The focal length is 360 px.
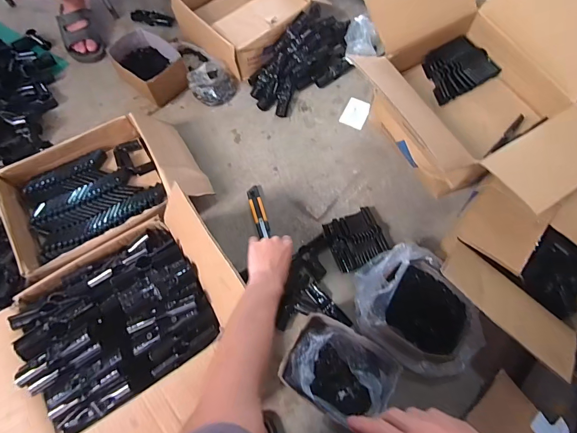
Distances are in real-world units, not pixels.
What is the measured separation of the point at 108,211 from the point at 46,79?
54.2cm

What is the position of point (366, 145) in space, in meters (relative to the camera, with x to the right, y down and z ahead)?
(0.220, -0.200, 0.993)

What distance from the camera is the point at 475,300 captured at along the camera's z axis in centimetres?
64.2

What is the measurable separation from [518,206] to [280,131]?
61.9 cm

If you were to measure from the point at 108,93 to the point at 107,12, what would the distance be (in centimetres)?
29.6

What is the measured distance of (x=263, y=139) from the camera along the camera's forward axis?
1.01m

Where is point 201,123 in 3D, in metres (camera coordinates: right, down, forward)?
(-0.246, -0.266, 1.032)

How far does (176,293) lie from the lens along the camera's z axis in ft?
2.30

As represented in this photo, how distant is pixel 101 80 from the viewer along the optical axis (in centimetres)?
111.2

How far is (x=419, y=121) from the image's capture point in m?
0.64

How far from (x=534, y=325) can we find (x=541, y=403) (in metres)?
0.21

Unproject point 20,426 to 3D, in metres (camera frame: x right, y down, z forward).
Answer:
(-0.444, 0.348, 0.646)

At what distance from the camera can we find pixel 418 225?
35.42 inches

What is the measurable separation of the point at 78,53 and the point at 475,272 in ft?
4.09

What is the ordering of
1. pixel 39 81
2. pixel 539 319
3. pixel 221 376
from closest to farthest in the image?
pixel 221 376 → pixel 539 319 → pixel 39 81

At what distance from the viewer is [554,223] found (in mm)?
774

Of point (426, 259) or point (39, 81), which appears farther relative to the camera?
point (39, 81)

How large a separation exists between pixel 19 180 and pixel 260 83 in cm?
64.7

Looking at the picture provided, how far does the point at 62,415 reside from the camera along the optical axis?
0.65 metres

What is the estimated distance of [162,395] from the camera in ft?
2.21

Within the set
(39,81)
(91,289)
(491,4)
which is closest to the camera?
(91,289)

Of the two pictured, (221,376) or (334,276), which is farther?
(334,276)

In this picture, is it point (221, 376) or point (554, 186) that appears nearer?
point (221, 376)
